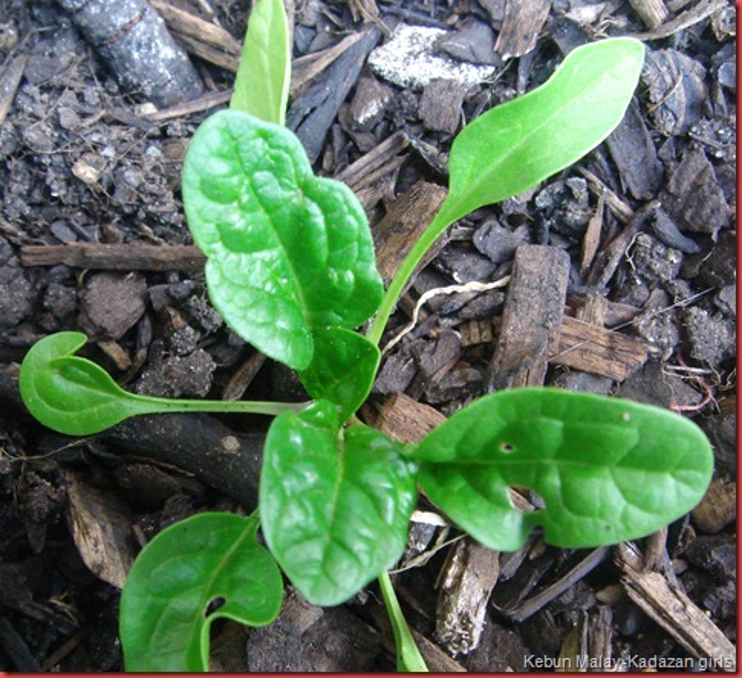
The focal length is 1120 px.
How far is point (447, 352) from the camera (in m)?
0.236
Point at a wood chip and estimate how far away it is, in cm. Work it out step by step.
Position in the image: (115, 256)
Edges: (20, 254), (205, 259)
Span in the image = √((205 − 20)² + (259 − 254)²) = 185 px
Real span ≈ 4.0 cm
Depth = focal length × real span ÷ span in the image = 1120 × 4.0 ÷ 185 = 24.2 cm
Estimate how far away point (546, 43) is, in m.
0.258
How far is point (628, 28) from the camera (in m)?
0.259
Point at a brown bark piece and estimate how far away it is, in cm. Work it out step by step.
Position in the image: (530, 317)
Edges: (511, 387), (548, 247)
Span in the image = √((548 − 511)² + (387 − 247)²) = 145 px
Real span ≈ 3.1 cm
Depth = focal length × real span ÷ span in the image = 1120 × 3.1 ÷ 145 = 23.9 cm
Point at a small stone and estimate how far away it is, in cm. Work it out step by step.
Position in the image: (421, 60)
Edges: (374, 51), (491, 75)
Span in the image = √((491 − 374)² + (75 − 51)²) = 119 px
Real span ≈ 2.8 cm
Depth = focal length × real span ÷ span in the image = 1120 × 2.8 ÷ 119 = 26.4 cm
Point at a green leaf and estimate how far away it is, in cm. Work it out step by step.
Position in the image: (563, 466)
Edges: (423, 466), (710, 469)
Span in the image = √((710 − 423)² + (469 − 466)²) = 287 px
Real span ≈ 4.8 cm
Depth = focal length × real span ÷ span in the image = 1120 × 4.8 ÷ 287 = 18.7 cm
